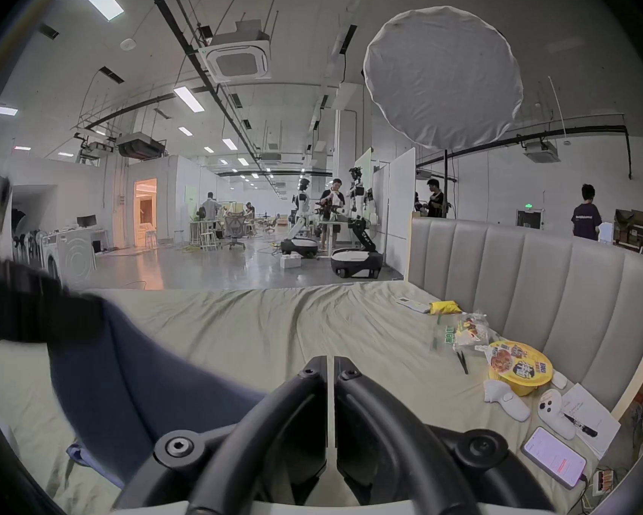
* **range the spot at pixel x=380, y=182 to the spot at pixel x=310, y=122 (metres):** 4.73
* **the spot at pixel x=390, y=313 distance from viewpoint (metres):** 0.73
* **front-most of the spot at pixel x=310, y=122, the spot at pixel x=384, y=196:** spot at pixel x=384, y=196
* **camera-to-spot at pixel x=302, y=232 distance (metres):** 4.52
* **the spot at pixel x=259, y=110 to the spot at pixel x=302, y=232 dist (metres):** 5.17
